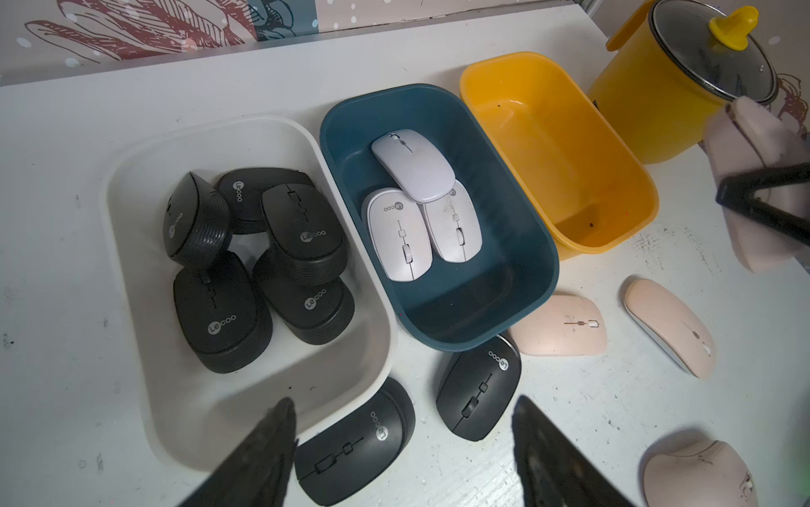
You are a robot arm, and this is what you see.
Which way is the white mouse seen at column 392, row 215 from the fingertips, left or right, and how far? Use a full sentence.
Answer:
Taken left-right from the claw, the white mouse seen at column 392, row 215 is located 1.0 centimetres to the left.
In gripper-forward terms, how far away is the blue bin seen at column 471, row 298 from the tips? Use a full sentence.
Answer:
The remaining forward travel before the fingers are even with the blue bin is 18.3 centimetres.
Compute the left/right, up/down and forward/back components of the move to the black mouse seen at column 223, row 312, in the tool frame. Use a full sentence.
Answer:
Using the gripper's own axes, the move from the fingertips to the black mouse seen at column 223, row 312 is 14.1 centimetres to the left, 5.5 centimetres down and 11.6 centimetres forward.
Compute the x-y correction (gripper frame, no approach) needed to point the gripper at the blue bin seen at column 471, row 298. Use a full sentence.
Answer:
The alignment correction needed for the blue bin seen at column 471, row 298 in gripper coordinates is 7.2 centimetres to the right and 9.2 centimetres down.
